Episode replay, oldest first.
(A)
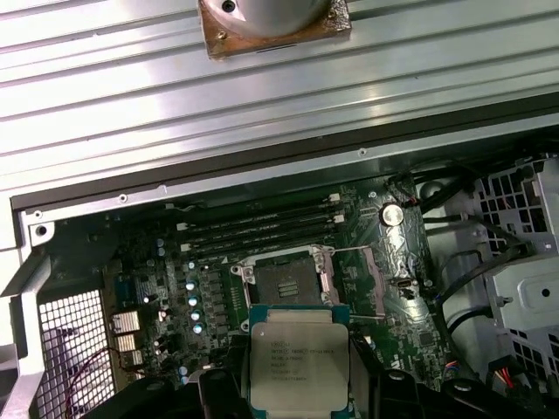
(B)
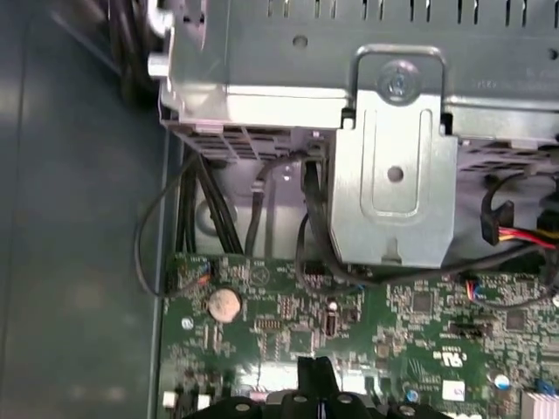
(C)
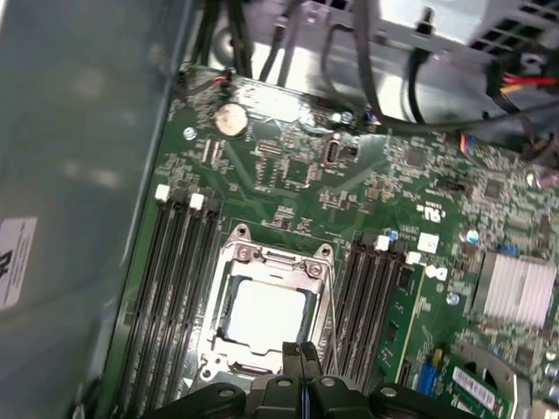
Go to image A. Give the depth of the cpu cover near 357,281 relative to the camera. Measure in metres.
Close to 0.336 m.

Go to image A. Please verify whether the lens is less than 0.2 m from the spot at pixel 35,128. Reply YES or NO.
NO

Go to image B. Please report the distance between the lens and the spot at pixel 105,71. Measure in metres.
I'd say 0.144 m.

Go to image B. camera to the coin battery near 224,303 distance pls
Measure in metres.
0.212 m from the camera.

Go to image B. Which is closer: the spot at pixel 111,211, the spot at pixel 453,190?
The spot at pixel 453,190 sits closer.

